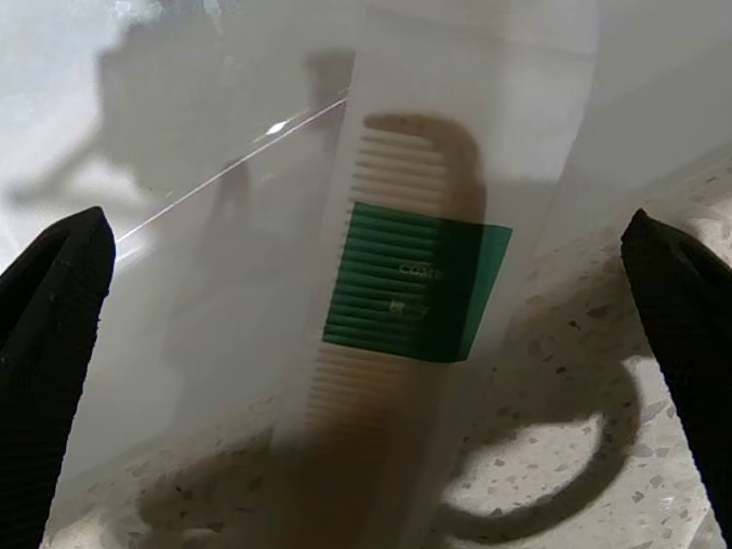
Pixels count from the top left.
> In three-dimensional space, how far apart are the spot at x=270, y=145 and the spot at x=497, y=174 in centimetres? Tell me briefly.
My estimate is 14.4 centimetres.
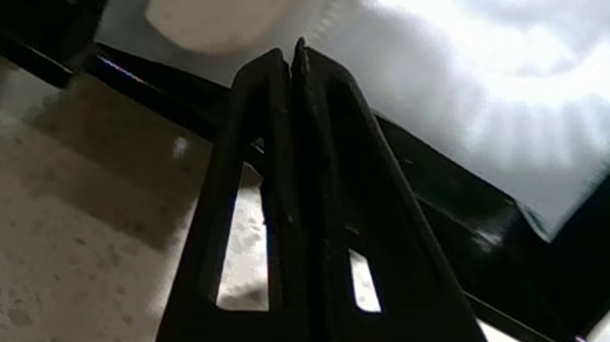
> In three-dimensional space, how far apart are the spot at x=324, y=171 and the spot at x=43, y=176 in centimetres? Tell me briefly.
My estimate is 9.7 centimetres.
